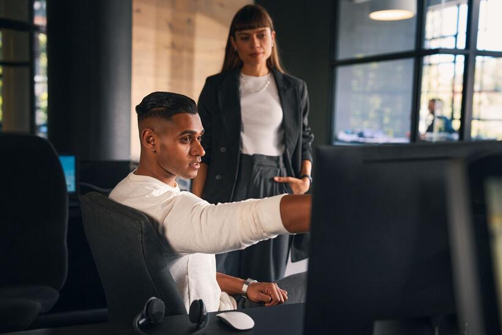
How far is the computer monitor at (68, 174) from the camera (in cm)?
271.1
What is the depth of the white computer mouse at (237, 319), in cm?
92.0
